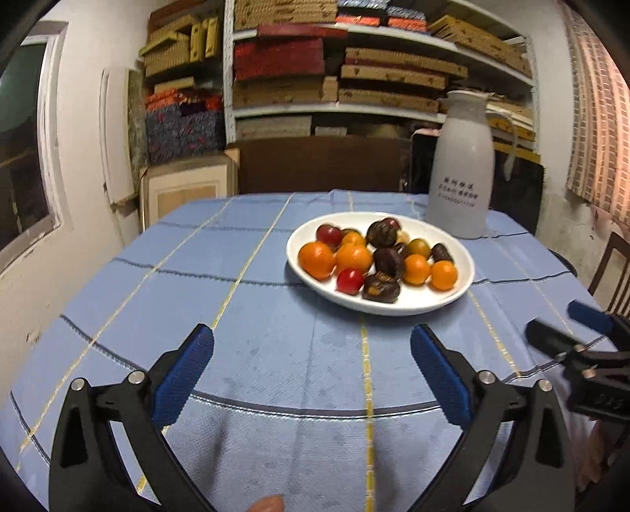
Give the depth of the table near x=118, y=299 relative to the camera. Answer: Around 10.4 in.
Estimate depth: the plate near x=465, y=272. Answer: Around 10.6 in.
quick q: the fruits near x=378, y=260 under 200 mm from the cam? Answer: No.
